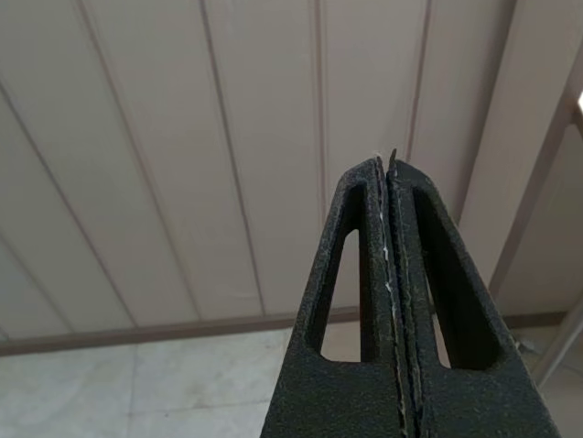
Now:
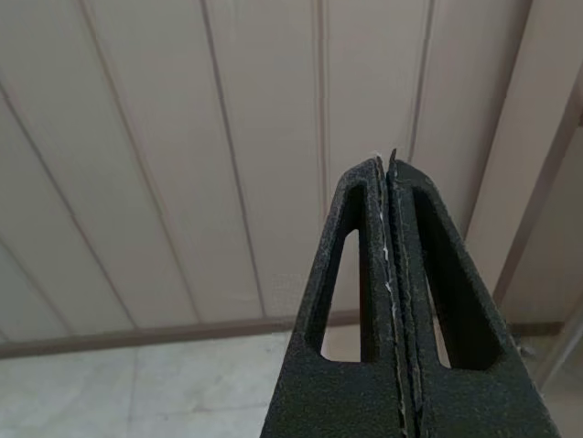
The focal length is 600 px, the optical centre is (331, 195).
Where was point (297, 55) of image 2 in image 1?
[291, 51]
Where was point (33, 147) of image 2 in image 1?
[31, 144]
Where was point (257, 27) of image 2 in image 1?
[250, 24]
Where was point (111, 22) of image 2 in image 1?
[106, 20]
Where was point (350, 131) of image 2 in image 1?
[344, 127]
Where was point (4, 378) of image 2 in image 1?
[4, 376]
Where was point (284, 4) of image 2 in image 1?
[276, 0]
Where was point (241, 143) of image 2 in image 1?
[236, 139]
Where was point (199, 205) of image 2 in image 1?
[195, 202]
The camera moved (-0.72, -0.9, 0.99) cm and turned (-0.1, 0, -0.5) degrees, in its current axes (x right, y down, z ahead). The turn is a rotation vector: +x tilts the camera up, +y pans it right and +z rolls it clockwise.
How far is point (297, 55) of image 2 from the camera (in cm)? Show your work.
In image 1: (291, 51)
Lens distortion: small
With the camera's turn undone = (291, 51) rotated by (0.1, 0, 0.5) degrees = (292, 50)
Shift in x = 292 - 297 = -5 px, too small to triangulate
Depth ~ 71.1 cm
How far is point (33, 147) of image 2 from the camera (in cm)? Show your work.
In image 1: (31, 144)
Lens distortion: small
With the camera's turn undone = (31, 144) rotated by (0.1, 0, 0.5) degrees = (31, 140)
Shift in y = 140 - 147 = -7 px, too small to triangulate
Depth ~ 77.2 cm
